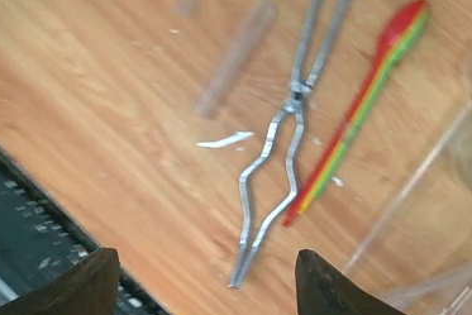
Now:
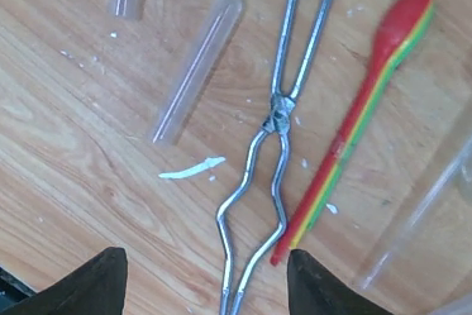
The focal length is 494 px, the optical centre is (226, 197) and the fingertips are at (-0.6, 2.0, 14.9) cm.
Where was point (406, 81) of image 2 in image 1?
[404, 77]
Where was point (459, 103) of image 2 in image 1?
[449, 96]
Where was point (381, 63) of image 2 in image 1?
[381, 60]
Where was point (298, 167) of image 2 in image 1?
[310, 144]
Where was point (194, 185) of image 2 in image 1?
[224, 154]
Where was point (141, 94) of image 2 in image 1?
[190, 77]
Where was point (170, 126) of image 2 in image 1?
[211, 104]
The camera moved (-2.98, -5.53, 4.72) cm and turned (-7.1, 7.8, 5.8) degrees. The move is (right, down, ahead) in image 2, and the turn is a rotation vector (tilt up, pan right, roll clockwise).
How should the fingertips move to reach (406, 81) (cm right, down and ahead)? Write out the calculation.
Same point in image 1: (404, 77)
Lens distortion: small
Corrected for the turn = (404, 77) rotated by (7.1, -7.8, -5.8) degrees = (321, 1)
Disparity in x = 321 − 406 = -85 px
Pixels from centre = 321 − 226 = 95 px
Depth = (focal length × move right − pixels from centre × move ahead) ÷ disparity = (494 × (-2.98) − 95 × 4.72) ÷ (-85) = (-1472.12 − 448.4) ÷ (-85) = -1920.52 ÷ (-85) = 22.6 cm
Right of the camera = (x − centre x) × depth ÷ focal length = (406 − 226) × 22.6 ÷ 494 = 8.2 cm
Down from the camera = (y − centre y) × depth ÷ focal length = (81 − 197) × 22.6 ÷ 494 = -5.3 cm
From the fingertips = (right, down, depth) − fingertips = (8.2, -5.3, 22.6) − (-0.6, 2.0, 14.9) = (8.8, -7.3, 7.7) cm
Between the fingers? no
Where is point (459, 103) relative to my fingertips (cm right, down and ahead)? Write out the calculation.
Same point in image 1: (449, 96)
Lens distortion: small
Corrected for the turn = (449, 96) rotated by (7.1, -7.8, -5.8) degrees = (365, 18)
Disparity in x = 365 − 459 = -94 px
Pixels from centre = 365 − 226 = 139 px
Depth = (focal length × move right − pixels from centre × move ahead) ÷ disparity = (494 × (-2.98) − 139 × 4.72) ÷ (-94) = (-1472.12 − 656.08) ÷ (-94) = -2128.2 ÷ (-94) = 22.6 cm
Right of the camera = (x − centre x) × depth ÷ focal length = (459 − 226) × 22.6 ÷ 494 = 10.7 cm
Down from the camera = (y − centre y) × depth ÷ focal length = (103 − 197) × 22.6 ÷ 494 = -4.3 cm
From the fingertips = (right, down, depth) − fingertips = (10.7, -4.3, 22.6) − (-0.6, 2.0, 14.9) = (11.3, -6.3, 7.7) cm
Between the fingers? no
